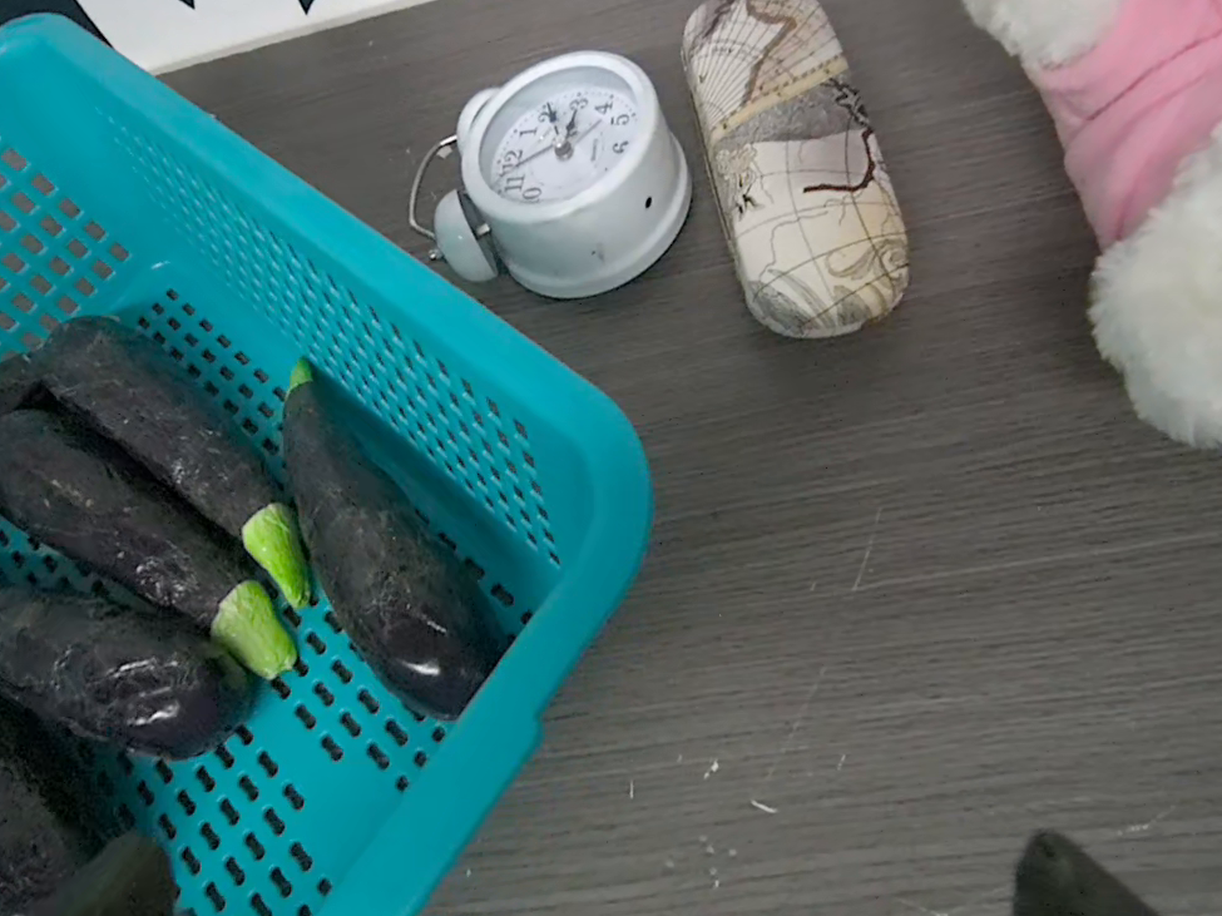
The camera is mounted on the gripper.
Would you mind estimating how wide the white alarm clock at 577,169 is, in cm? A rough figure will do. 10
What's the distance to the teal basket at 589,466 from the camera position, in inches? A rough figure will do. 8
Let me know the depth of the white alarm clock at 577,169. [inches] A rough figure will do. 13
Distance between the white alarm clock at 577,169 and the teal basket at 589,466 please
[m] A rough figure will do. 0.16
